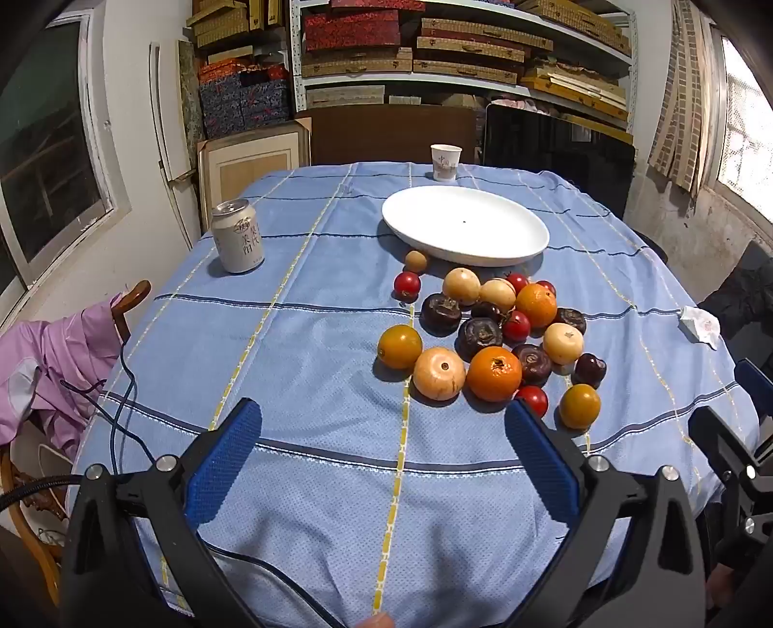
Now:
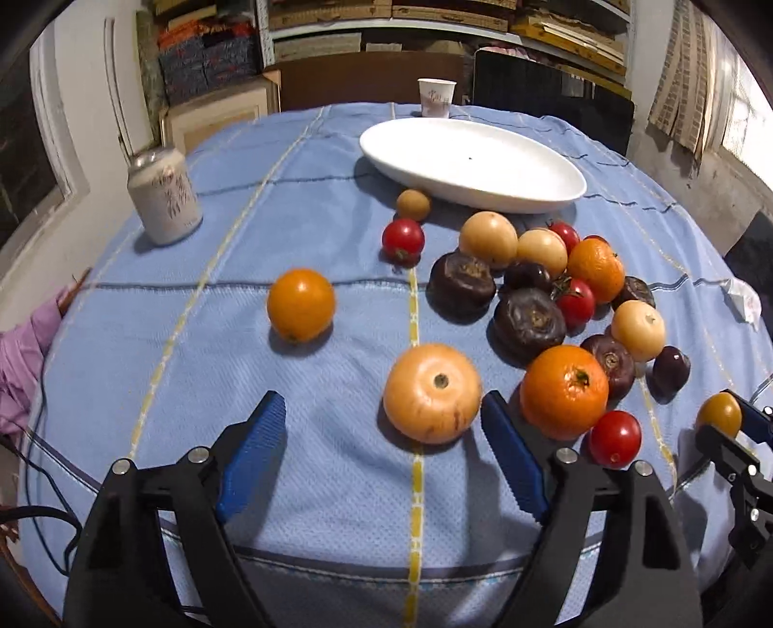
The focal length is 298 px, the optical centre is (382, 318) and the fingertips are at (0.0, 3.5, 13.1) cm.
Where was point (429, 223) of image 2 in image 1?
[426, 274]
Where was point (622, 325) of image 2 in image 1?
[547, 339]
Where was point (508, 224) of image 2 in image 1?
[474, 277]
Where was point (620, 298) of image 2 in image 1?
[552, 323]
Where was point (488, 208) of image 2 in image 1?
[466, 264]
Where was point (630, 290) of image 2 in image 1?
[563, 318]
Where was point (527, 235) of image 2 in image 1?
[488, 283]
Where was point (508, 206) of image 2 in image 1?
[482, 262]
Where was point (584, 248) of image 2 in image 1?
[526, 291]
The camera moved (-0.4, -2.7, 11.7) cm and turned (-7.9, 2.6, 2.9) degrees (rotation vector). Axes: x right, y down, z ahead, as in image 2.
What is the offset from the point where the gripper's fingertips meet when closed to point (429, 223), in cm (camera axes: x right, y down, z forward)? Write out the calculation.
Match in image 1: (426, 274)
Lens distortion: too large to triangulate
Estimated depth: about 23.3 cm
Right of the camera: about 3.9 cm
Down from the camera: about -7.7 cm
From the fingertips = (right, down, depth) - fingertips = (3.9, -7.7, 23.3) - (0.0, 3.5, 13.1) = (3.9, -11.2, 10.2) cm
Between the fingers? no
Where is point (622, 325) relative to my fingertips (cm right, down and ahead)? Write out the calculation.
Match in image 1: (547, 339)
Lens distortion: too large to triangulate
Estimated depth: about 13.9 cm
Right of the camera: about 14.8 cm
Down from the camera: about 0.4 cm
From the fingertips = (right, down, depth) - fingertips = (14.8, 0.4, 13.9) - (0.0, 3.5, 13.1) = (14.8, -3.1, 0.8) cm
Between the fingers? no
